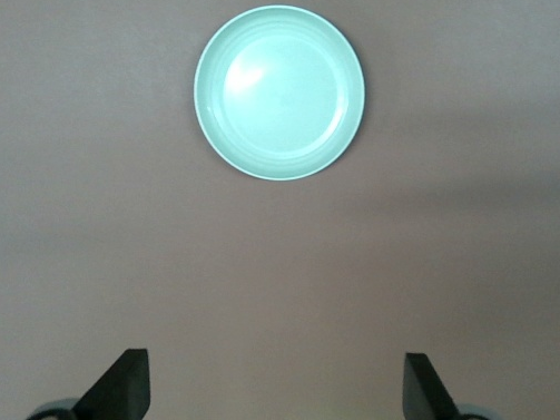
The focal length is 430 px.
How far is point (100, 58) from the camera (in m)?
0.519
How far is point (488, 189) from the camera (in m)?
0.559
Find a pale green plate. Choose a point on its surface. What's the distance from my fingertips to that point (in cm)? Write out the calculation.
Where the fingertips would meet: at (278, 374), depth ≈ 16.4 cm
Pale green plate: at (277, 75), depth ≈ 51.7 cm
Forward = object depth - fingertip depth = 51.7 - 16.4 = 35.3 cm
Right of the fingertips ≈ -2.3 cm
Down from the fingertips ≈ -22.5 cm
Total distance = √(forward² + right² + down²) = √(35.3² + (-2.3)² + (-22.5)²) = 41.9 cm
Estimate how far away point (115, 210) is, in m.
0.571
